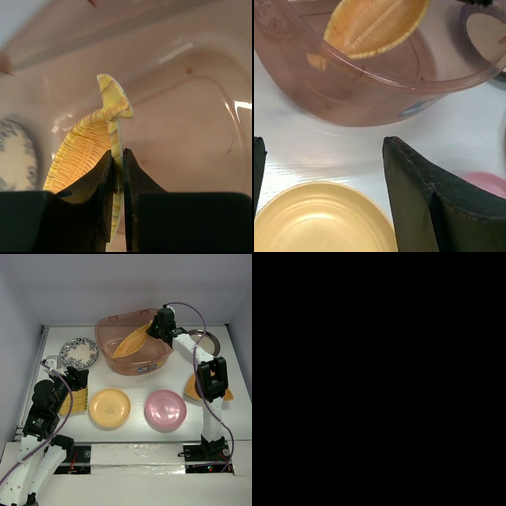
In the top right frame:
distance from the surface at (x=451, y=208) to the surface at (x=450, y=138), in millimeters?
about 526 millimeters
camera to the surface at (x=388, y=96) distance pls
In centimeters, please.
about 40.7 centimeters
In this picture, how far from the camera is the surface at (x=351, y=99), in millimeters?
about 418 millimeters
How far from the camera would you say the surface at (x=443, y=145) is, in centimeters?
about 57.1 centimeters
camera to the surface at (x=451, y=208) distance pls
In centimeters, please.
about 7.1 centimeters
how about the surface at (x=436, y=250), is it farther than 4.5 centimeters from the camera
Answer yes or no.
yes
